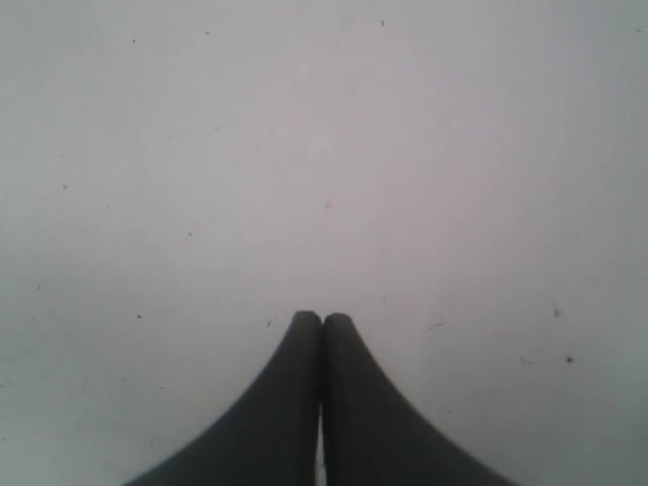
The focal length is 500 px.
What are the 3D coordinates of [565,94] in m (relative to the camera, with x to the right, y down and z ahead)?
(0.100, -0.052, 0.208)

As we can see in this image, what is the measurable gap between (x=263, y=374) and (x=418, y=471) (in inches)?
1.37

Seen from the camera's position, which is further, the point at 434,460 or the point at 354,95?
the point at 354,95

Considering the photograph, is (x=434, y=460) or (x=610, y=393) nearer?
(x=434, y=460)

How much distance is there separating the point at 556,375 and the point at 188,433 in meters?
0.14

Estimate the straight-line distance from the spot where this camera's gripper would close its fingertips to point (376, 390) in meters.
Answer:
0.04

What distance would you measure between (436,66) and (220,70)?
0.291 ft

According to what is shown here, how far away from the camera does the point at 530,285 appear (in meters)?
0.20

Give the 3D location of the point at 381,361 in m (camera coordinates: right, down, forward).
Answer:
(0.023, 0.054, 0.193)

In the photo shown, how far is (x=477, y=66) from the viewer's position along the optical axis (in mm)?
208

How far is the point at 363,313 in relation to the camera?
7.65 inches

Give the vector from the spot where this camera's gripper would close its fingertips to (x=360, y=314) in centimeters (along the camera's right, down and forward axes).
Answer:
(1.6, 0.5, 7.4)

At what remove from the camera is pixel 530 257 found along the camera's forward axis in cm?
20.0

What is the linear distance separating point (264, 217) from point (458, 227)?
0.253 feet

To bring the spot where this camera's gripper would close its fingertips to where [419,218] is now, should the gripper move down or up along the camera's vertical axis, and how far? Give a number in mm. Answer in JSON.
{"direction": "up", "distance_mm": 33}

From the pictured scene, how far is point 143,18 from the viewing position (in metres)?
0.20

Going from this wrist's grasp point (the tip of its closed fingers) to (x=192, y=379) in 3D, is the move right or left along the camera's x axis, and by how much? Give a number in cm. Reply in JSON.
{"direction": "left", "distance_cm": 4.8}

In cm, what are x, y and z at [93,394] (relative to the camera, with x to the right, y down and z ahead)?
(-8.5, 6.4, 18.7)

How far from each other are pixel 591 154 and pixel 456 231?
6.5 cm

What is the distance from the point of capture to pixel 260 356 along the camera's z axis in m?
0.19

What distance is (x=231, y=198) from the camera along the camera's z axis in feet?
0.65

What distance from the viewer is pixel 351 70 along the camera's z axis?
20.5cm

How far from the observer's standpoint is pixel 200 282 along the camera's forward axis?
0.19 m

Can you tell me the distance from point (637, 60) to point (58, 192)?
0.792 feet

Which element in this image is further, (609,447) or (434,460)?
(609,447)
